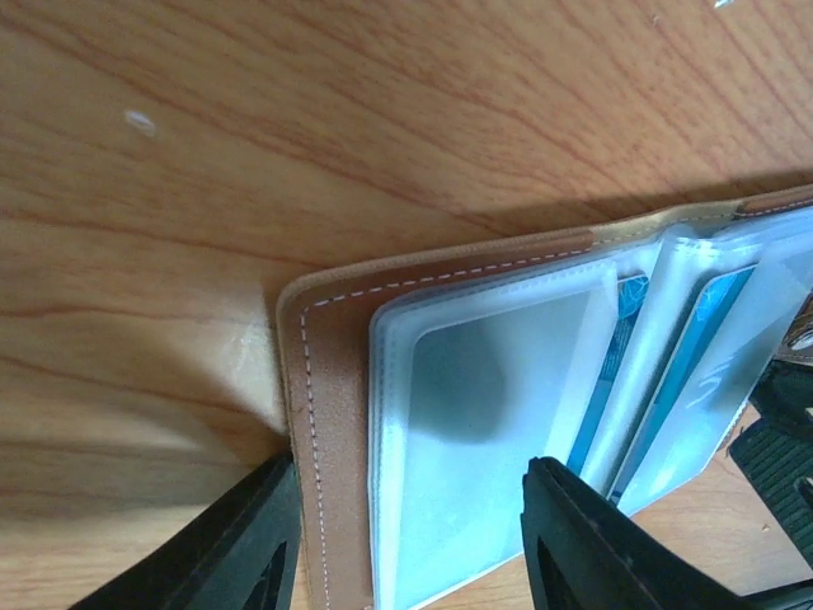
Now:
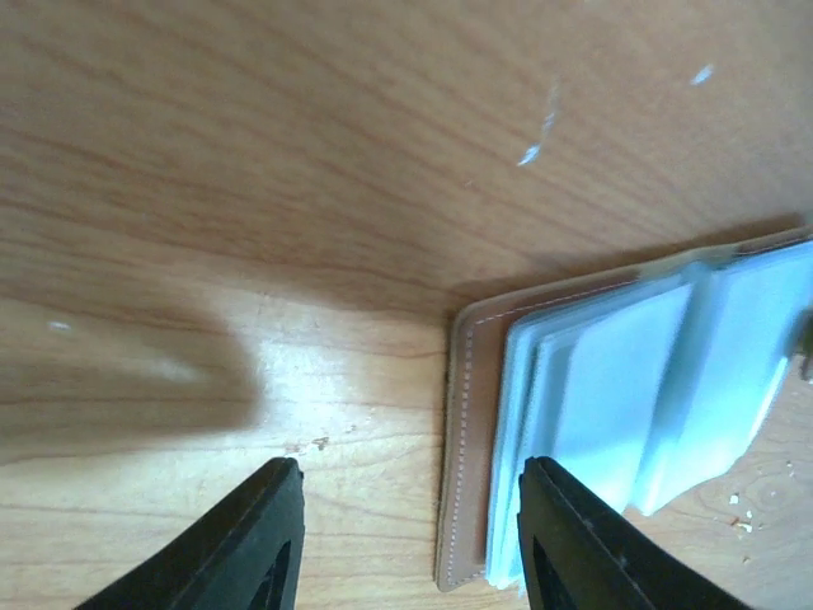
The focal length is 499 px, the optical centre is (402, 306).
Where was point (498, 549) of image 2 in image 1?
hidden
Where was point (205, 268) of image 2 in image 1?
[334, 69]
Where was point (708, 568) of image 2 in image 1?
[732, 532]
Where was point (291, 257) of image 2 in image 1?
[438, 77]
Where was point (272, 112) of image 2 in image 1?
out of view
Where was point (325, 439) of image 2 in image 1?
hidden
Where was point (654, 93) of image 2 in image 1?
out of view
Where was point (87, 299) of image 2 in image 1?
[178, 83]
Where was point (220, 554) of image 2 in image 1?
on the gripper
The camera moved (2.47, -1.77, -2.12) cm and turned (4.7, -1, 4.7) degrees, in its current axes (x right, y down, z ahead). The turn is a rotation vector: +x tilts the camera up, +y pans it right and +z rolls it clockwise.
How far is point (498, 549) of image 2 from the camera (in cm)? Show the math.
Match in image 1: hidden, so can't triangulate
Depth by eye ≈ 14.8 cm
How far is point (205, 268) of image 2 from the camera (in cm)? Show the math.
Match in image 1: (334, 69)
Lens distortion: small
Without the rotation = (334, 69) rotated by (-4.7, 1, -4.7) degrees = (328, 124)
Disparity in y = 124 - 268 = -144 px
Pixels from centre = 124 - 306 = -182 px
Depth = (focal length × move down - pixels from centre × move ahead) / disparity = (499 × (-1.77) - (-182) × (-2.12)) / (-144) = (-883.23 - 385.84) / (-144) = -1269.07 / (-144) = 8.8 cm
